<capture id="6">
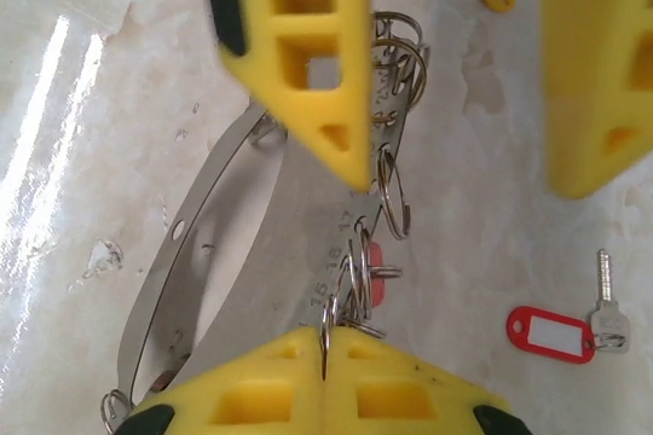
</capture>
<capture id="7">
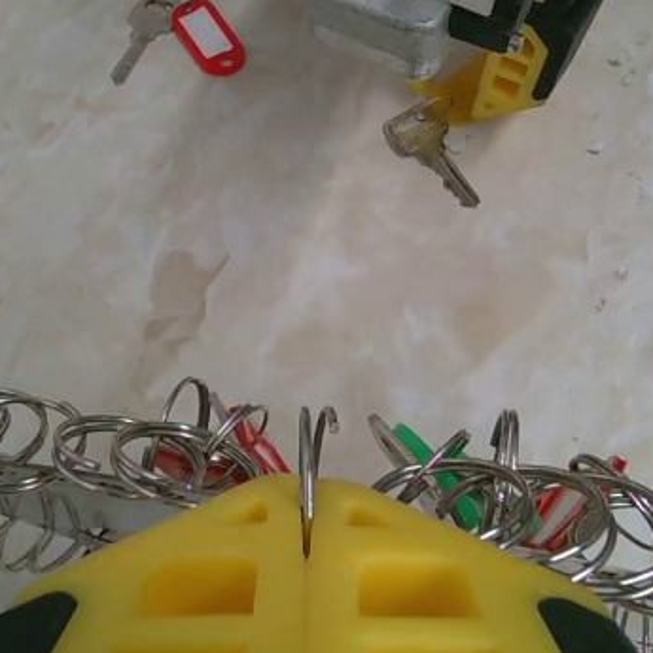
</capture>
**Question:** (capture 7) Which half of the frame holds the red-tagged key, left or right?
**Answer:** left

